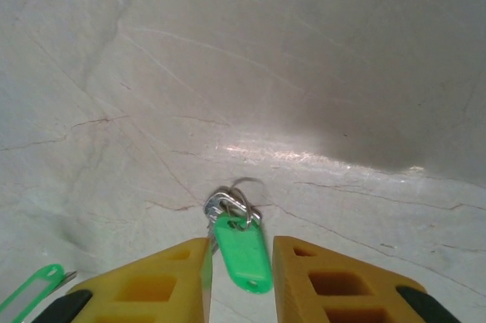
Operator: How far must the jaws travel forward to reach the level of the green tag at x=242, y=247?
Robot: Around 3.7 cm to go.
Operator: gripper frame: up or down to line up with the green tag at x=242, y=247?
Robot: It's down in the gripper's frame.
